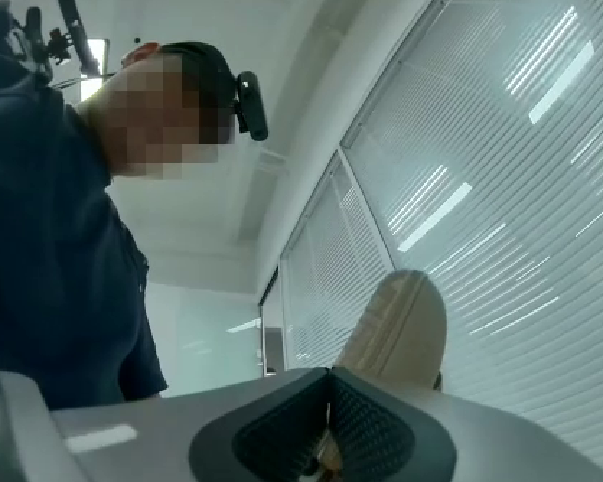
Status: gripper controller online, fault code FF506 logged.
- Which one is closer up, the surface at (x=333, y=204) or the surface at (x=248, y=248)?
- The surface at (x=333, y=204).
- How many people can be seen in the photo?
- There is one person in the photo.
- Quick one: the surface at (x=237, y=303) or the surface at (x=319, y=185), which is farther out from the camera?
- The surface at (x=237, y=303).
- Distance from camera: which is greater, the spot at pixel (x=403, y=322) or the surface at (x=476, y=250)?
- The surface at (x=476, y=250).
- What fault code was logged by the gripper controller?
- FF506
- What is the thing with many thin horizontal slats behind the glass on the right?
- It is a set of window blinds.
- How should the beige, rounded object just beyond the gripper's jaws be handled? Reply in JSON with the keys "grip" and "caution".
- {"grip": "close the jaws gently around its sides", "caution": "move slowly, as a person is standing close by"}
